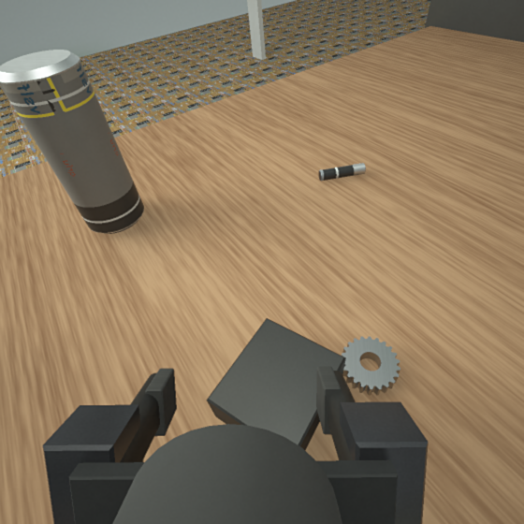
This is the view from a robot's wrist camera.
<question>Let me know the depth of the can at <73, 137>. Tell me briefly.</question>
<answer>The camera is 9.3 inches from the can at <73, 137>.</answer>
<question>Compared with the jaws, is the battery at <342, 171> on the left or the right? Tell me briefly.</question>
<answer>I'd say right.</answer>
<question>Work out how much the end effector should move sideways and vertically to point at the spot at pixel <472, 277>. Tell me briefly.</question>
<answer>It needs 6.0 inches to the right and 1.3 inches up.</answer>
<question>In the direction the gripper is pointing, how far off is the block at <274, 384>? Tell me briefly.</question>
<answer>Around 0.6 inches forward.</answer>
